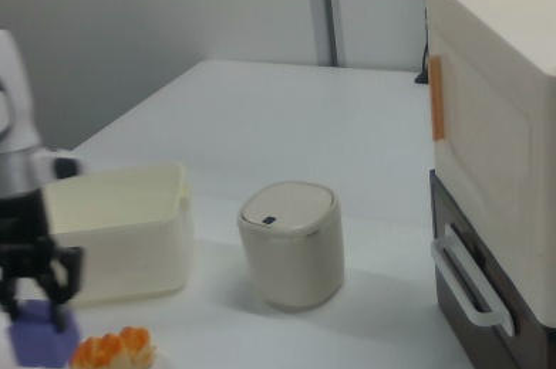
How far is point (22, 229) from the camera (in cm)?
96.7
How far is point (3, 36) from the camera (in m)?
0.91
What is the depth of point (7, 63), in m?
0.92
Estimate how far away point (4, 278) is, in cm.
100.8
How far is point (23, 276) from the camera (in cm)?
101.0
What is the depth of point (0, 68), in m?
0.91
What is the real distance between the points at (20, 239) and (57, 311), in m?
0.10
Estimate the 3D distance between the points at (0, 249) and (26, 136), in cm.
14.2
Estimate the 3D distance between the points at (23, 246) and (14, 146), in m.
0.12
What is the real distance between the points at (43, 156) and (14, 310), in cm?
20.2
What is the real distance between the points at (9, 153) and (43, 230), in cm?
10.1
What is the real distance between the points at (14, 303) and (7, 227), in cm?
12.2
